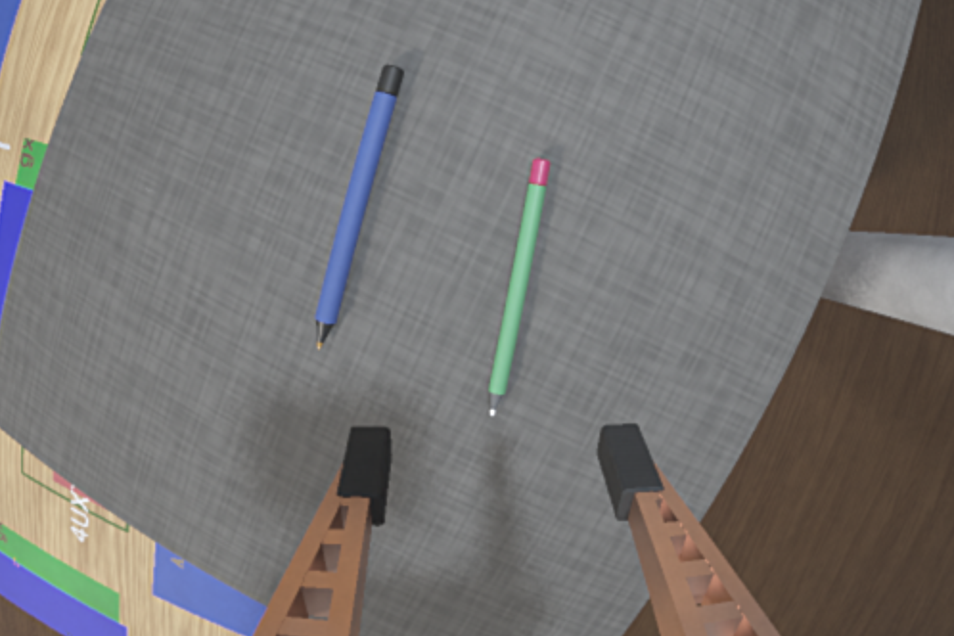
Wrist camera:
Operator: Estimate the sideways and vertical offset of the pen seen at (x=357, y=200) from the gripper's line of sight. Answer in inches. Round it. Number only. Count right and up as positive.
Robot: -2, +0
Operator: how much further forward from the gripper tips to the pen seen at (x=518, y=280)
Answer in inches. Round it. Number only.
Robot: 6
Operator: So how far away from us is the pen seen at (x=357, y=200) in this picture (inches)? Round it. Number only.
Robot: 11
